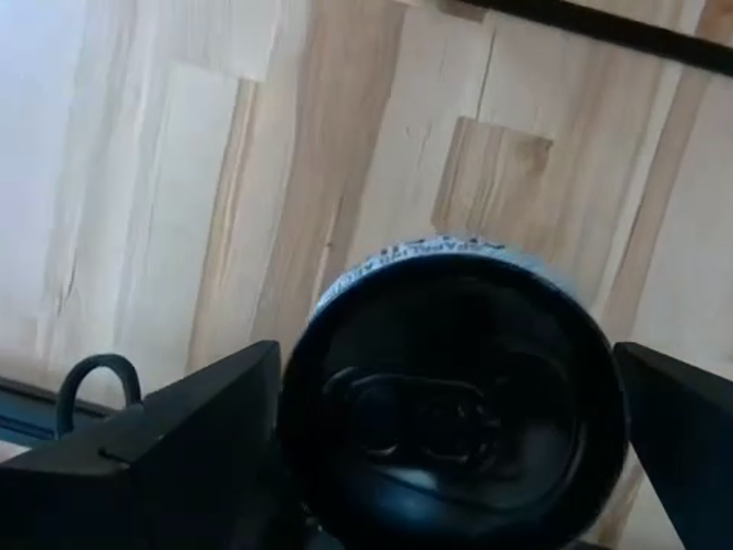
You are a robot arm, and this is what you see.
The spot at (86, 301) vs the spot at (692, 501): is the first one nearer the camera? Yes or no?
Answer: No
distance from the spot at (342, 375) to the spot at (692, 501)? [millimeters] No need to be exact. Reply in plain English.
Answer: Approximately 64 millimeters.
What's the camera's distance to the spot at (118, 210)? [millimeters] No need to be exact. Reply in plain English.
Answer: Maybe 243 millimeters.
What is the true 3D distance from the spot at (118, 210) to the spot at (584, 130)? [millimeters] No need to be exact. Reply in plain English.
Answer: roughly 217 millimeters
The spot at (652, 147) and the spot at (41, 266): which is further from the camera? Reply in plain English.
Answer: The spot at (41, 266), I'd say.
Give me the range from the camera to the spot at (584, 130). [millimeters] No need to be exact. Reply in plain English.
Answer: Close to 208 millimeters.
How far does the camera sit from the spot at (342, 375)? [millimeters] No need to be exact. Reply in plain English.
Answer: Looks like 95 millimeters.
